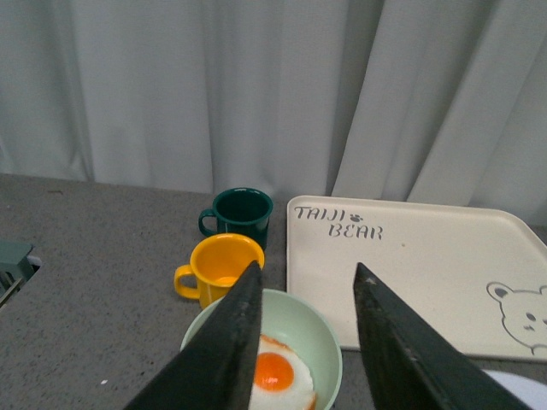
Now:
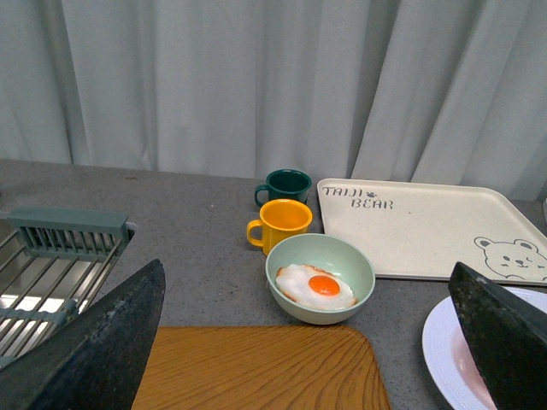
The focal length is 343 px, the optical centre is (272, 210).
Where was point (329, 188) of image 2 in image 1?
[303, 208]
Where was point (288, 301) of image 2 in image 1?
out of view
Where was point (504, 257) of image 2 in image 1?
[528, 315]
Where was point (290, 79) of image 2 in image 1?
[249, 68]
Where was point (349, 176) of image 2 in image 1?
[330, 193]
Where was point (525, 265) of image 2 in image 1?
out of view
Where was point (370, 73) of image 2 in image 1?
[355, 63]
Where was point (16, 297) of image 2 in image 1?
out of view
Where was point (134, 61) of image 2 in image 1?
[47, 42]
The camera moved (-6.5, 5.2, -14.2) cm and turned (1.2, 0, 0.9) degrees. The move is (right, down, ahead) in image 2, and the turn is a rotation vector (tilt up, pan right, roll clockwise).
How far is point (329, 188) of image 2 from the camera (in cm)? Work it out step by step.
Same point in image 1: (303, 208)
Lens distortion: small
With the camera's turn undone = (303, 208) rotated by (-1.2, 0, -0.9) degrees = (303, 215)
Parallax in y = 215 - 188 = 27 px
Pixels from centre = 215 - 210 = 5 px
Depth = (focal length · move down - pixels from centre · move ahead) / parallax = (343 · 5.2 - 5 · (-14.2)) / 27 = (1783.6 - (-71)) / 27 = 1854.6 / 27 = 68.7 cm
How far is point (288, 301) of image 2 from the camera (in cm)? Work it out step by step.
Same point in image 1: out of view, so can't triangulate
Estimated depth ≈ 37.7 cm
